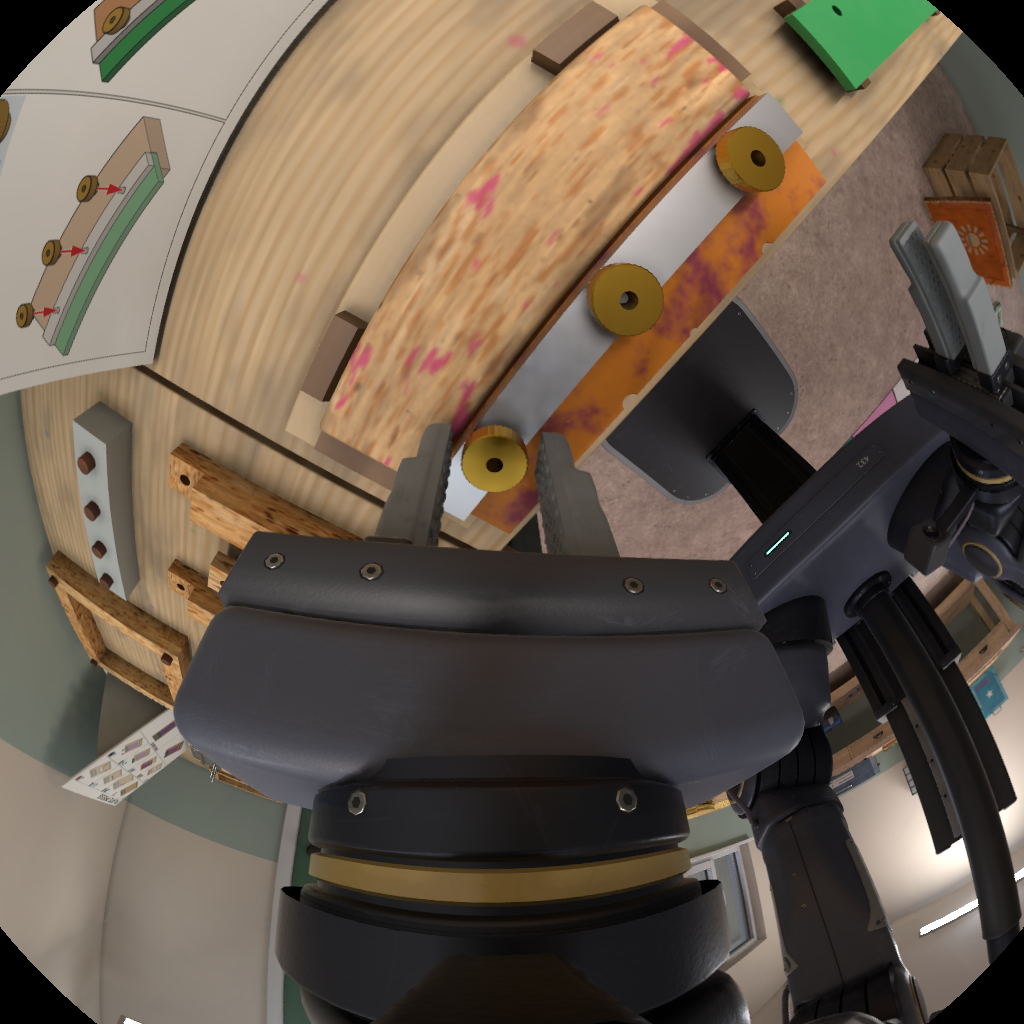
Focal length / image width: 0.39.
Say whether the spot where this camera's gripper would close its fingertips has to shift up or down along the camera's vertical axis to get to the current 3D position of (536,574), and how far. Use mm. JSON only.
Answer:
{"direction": "down", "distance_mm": 38}

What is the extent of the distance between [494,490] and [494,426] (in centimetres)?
2.6

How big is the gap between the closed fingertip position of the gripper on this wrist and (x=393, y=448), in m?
0.05

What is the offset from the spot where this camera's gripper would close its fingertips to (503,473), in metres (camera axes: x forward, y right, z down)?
(-0.008, 0.004, 0.011)

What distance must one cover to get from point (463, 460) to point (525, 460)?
0.02 metres

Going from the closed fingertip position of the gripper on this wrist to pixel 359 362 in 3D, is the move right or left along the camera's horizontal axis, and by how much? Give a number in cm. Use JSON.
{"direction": "left", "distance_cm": 5.5}

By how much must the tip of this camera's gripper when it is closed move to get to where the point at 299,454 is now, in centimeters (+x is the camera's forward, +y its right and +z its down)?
(4.6, -11.7, -0.8)

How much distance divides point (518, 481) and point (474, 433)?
1.00 inches

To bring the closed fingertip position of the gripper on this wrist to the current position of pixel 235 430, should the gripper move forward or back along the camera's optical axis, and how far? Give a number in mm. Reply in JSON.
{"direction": "forward", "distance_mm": 33}

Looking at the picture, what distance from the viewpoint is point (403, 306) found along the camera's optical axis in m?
0.13

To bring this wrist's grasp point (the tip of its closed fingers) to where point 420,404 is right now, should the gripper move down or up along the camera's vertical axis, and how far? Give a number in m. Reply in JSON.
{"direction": "up", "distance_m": 0.019}

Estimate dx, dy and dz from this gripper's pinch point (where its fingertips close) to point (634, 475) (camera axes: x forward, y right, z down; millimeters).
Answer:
(1076, 402, -92)

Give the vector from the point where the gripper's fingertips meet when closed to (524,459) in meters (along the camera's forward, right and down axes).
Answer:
(-0.012, 0.012, 0.006)

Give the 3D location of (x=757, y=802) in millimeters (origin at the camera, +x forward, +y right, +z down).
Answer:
(275, 252, 298)

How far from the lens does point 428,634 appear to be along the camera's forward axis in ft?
0.20

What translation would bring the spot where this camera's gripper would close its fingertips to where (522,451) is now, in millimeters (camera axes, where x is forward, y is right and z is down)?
(-14, 11, 3)

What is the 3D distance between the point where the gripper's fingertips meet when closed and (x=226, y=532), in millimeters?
180

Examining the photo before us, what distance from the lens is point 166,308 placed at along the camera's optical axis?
0.14 m

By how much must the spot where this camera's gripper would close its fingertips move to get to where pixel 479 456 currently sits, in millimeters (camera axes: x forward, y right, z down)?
(-13, -5, 5)

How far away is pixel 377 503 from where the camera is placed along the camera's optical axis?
9.25 inches
